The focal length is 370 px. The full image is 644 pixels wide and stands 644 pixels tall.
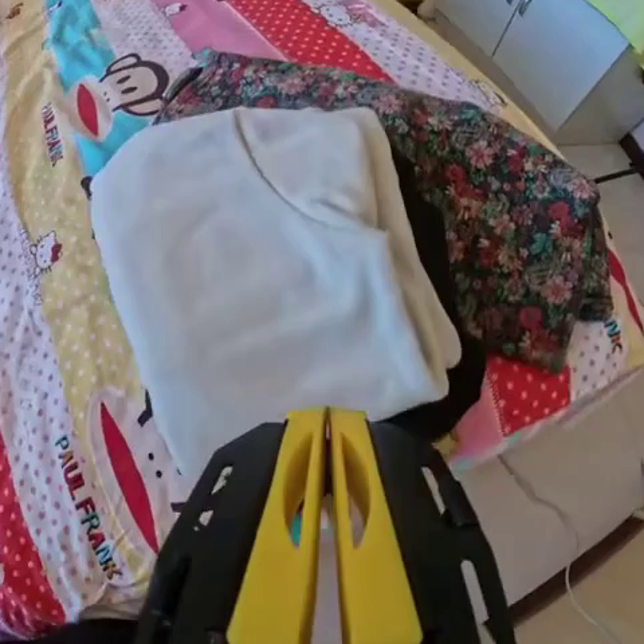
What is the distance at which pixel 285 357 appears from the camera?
0.829ft

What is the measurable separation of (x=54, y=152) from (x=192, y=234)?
362 millimetres

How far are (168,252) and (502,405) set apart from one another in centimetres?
32.5

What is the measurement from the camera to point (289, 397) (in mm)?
251

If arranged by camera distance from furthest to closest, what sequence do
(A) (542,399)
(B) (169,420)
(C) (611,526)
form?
(C) (611,526)
(A) (542,399)
(B) (169,420)

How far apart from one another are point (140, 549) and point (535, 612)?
1049 mm

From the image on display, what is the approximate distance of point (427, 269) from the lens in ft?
1.054

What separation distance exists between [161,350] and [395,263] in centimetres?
17.2

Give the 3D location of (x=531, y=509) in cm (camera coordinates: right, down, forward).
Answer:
(63.1, 51.3, 90.7)

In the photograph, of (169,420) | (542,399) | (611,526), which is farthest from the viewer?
(611,526)

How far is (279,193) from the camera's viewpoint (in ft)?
0.894

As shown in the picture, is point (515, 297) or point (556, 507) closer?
point (515, 297)

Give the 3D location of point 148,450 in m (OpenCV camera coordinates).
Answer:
(-0.173, 0.118, 0.332)

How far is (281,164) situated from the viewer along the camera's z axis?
0.922ft

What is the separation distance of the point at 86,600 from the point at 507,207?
0.606 m

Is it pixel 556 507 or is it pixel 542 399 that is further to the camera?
pixel 556 507

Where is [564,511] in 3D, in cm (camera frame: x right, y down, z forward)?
(75.7, 53.2, 90.7)

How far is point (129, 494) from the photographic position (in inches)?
12.46

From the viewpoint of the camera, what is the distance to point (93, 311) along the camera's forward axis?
37.2 centimetres

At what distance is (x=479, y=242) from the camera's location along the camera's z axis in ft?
1.204

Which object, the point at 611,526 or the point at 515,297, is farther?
the point at 611,526

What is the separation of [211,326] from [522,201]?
0.345m

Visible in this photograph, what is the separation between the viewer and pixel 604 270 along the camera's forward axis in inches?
14.26
